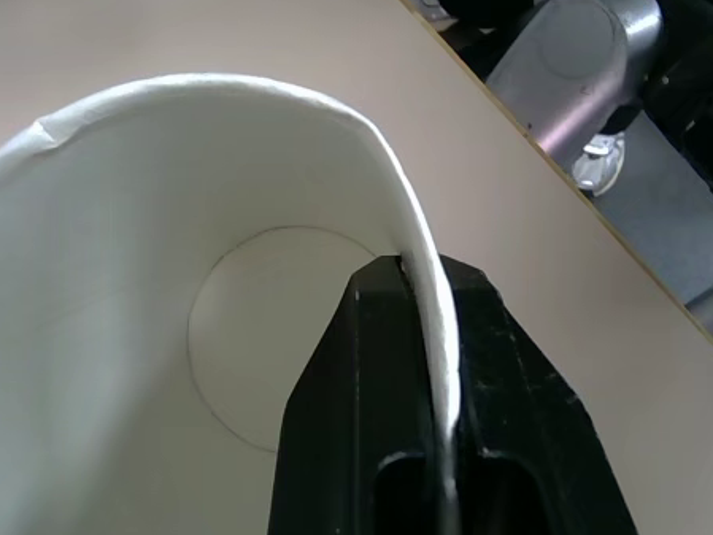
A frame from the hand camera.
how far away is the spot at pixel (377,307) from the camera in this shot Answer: 2.8 in
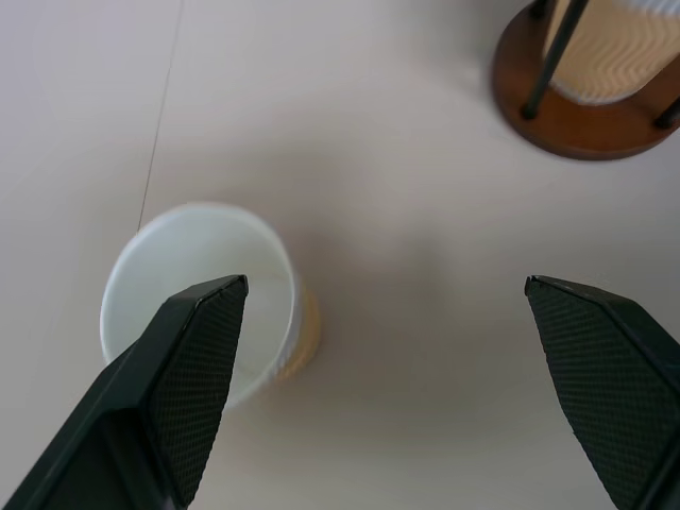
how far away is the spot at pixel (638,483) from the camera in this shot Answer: 2.6 in
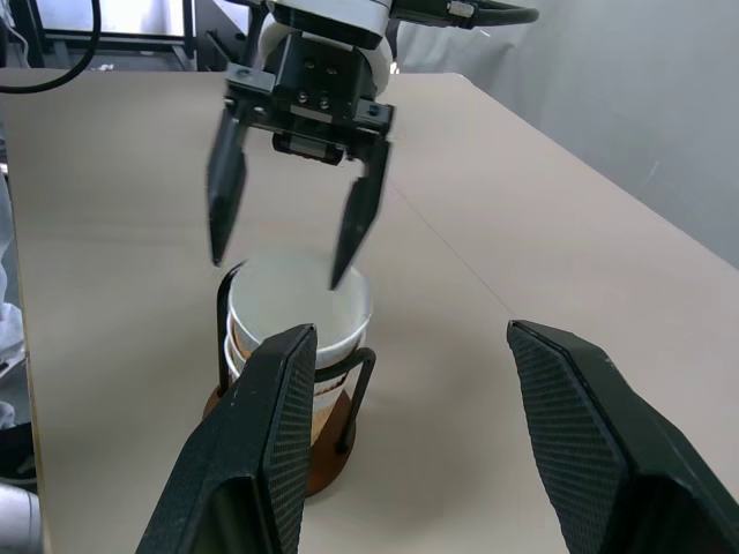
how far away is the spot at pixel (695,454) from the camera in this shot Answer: 2.4 in
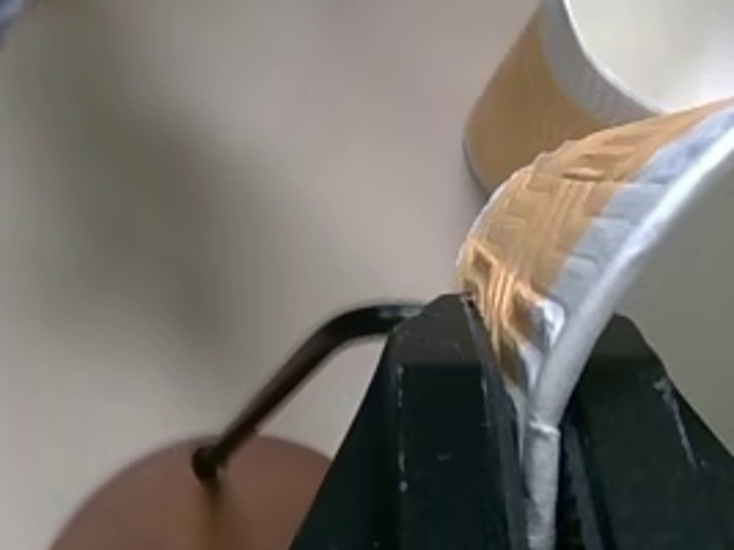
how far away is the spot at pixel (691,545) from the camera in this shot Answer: 2.5 in
